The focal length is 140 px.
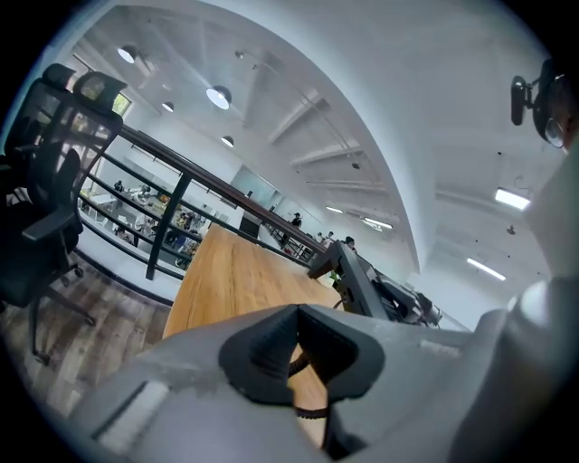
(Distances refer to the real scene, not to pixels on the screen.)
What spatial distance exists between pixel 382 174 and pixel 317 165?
4033 mm

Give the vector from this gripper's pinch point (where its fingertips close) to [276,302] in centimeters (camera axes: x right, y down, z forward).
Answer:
(-5.9, 17.6, 32.0)

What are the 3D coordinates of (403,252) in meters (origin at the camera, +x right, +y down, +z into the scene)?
(4.298, 0.707, 4.394)

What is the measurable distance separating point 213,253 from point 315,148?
4975mm

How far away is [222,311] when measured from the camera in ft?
0.87

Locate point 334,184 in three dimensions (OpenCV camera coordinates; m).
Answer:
(1.689, -1.993, 5.077)

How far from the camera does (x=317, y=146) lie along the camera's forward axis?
4075mm

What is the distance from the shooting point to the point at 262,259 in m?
0.72

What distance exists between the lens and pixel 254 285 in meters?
0.45

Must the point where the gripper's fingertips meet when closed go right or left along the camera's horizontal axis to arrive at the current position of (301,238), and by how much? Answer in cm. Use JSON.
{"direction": "right", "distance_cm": 7.7}

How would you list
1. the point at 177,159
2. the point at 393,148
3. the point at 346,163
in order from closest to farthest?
the point at 177,159 < the point at 393,148 < the point at 346,163

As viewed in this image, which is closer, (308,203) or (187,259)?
(187,259)

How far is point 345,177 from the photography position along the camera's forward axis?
14.822ft

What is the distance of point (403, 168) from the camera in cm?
141.1

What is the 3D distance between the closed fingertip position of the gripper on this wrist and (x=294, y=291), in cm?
51.8

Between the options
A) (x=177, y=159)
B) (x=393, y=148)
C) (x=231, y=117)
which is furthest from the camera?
(x=231, y=117)

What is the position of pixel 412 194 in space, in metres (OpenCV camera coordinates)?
(1.933, -0.632, 1.709)

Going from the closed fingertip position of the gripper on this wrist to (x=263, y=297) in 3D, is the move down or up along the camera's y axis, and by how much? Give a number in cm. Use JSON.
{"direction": "down", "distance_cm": 15.2}

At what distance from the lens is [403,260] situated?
4.25 meters

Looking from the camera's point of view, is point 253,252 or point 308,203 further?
point 308,203

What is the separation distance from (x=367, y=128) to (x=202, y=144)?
647.8 cm

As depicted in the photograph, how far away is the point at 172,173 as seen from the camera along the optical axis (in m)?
4.56

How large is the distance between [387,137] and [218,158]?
6.23 meters

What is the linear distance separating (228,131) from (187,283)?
262.84 inches

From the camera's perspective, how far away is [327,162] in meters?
4.41

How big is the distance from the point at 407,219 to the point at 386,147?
50.74 inches

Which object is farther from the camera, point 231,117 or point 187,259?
point 231,117
